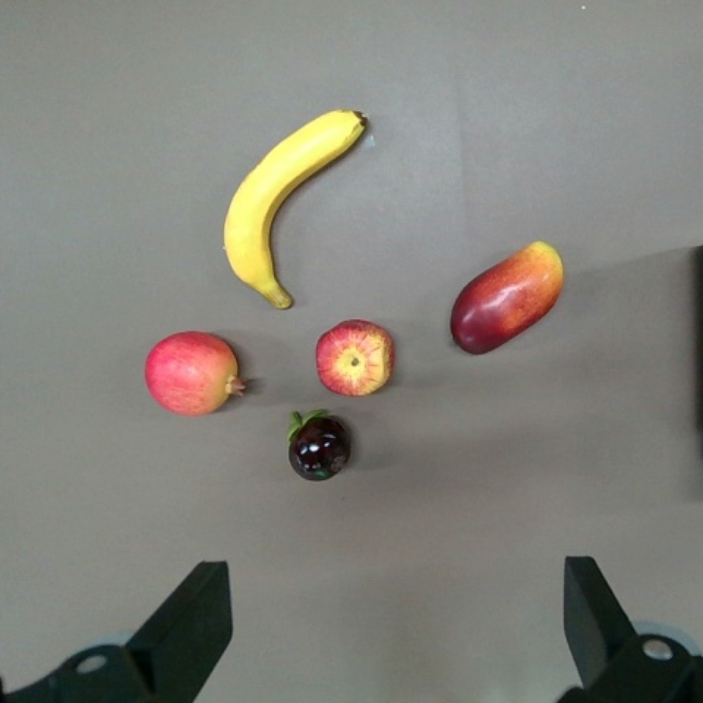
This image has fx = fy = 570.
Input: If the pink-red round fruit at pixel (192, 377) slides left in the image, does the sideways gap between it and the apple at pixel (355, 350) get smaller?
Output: no
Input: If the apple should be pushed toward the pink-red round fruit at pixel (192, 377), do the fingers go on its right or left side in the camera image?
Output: right
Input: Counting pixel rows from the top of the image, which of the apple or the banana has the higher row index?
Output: the apple
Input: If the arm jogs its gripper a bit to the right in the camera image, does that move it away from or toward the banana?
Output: away from
